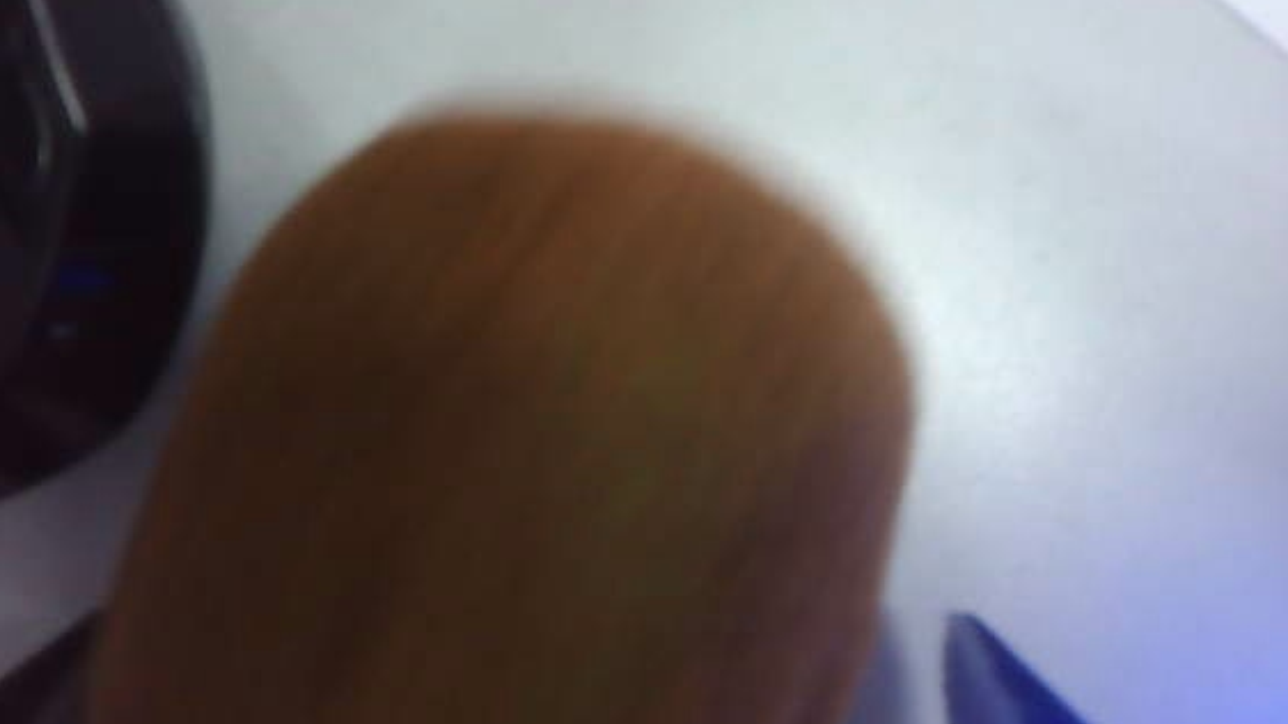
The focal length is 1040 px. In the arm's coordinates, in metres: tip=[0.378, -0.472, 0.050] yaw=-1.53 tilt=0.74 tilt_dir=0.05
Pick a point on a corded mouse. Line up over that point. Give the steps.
Corded mouse: pixel (42, 108)
Spot straight below the gripper: (538, 609)
Error right in the image ≈ -0.032 m
Error up in the image ≈ 0.037 m
Image right, in the arm's axes = (cos(yaw), sin(yaw)) = (cos(-1.53), sin(-1.53)) = (0.041, -0.999)
Image up, in the arm's axes = (-sin(yaw), cos(yaw)) = (0.999, 0.041)
Move = error right * image right + error up * image up = -0.032 * (0.041, -0.999) + 0.037 * (0.999, 0.041) = (0.036, 0.033) m
Target = tip + move = (0.378, -0.472) + (0.036, 0.033) = (0.414, -0.439) m
Length of the move = sqrt(0.036^2 + 0.033^2) = 0.049 m
Already lined up (within 0.02 m)? 0.049 >= 0.02, so no
